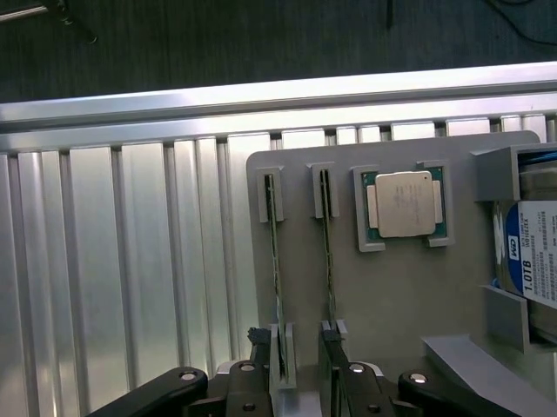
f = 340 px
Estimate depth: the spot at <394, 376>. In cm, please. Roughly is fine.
Its depth is about 24 cm.
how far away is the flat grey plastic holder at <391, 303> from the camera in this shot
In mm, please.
Around 242 mm.
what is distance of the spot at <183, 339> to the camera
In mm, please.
Estimated at 255 mm.
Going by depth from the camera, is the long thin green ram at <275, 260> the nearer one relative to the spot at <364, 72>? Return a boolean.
true
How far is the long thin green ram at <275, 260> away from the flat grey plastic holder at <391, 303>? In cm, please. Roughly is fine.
Best guess: 9 cm.
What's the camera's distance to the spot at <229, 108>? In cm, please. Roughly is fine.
I'd estimate 25 cm.
